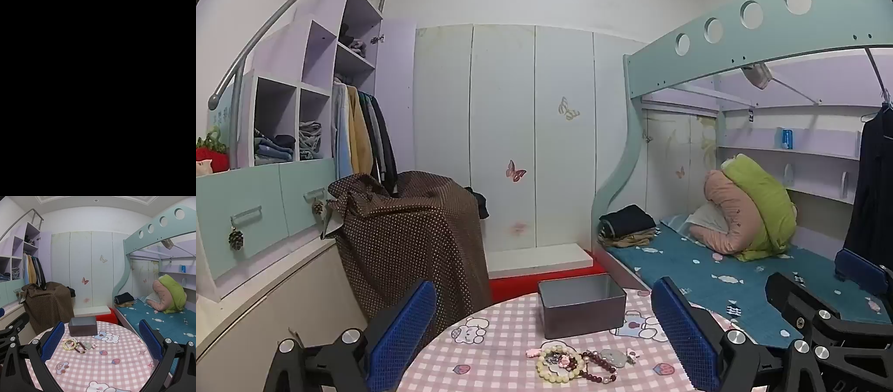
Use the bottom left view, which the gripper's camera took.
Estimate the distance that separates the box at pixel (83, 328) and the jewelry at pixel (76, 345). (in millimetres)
~93 mm.

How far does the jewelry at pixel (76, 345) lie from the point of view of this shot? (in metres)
~0.373 m.

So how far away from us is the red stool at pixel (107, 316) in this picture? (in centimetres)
~149.1 cm.

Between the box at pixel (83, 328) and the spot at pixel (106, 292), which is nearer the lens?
The box at pixel (83, 328).

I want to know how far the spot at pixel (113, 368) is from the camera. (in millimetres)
~243 mm.

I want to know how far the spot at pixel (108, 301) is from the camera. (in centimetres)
~183.0 cm.

